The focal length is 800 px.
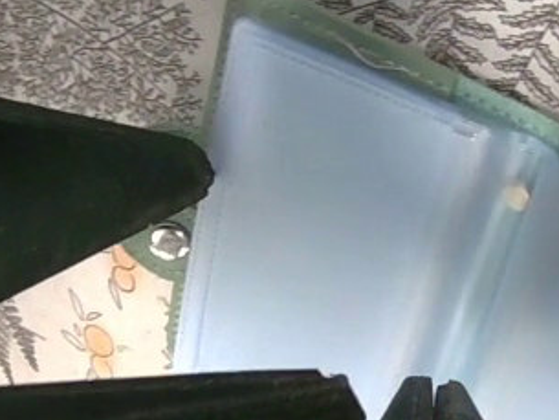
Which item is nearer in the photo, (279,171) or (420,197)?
(420,197)

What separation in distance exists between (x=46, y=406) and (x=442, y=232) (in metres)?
0.09

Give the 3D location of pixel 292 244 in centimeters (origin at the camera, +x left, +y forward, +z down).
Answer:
(-0.4, 18.7, 0.8)

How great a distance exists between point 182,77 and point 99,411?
11.9cm

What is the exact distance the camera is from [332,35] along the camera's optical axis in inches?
6.84

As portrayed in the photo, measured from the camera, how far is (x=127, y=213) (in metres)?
0.17

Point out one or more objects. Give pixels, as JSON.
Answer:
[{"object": "snap", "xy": [169, 239]}]

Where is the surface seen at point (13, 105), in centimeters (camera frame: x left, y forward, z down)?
(4.7, 15.8, -1.8)

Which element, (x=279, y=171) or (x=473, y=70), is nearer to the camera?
(x=473, y=70)

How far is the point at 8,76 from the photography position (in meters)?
0.25

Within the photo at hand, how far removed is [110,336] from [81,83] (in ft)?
0.25

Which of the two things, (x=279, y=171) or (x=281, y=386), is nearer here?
(x=281, y=386)

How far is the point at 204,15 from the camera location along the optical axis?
19.5 centimetres

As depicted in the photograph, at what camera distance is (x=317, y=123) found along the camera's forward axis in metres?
0.18

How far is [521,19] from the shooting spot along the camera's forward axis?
0.15m

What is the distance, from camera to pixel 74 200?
0.17 metres

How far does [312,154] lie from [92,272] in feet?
0.33

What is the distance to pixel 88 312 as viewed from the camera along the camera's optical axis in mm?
258
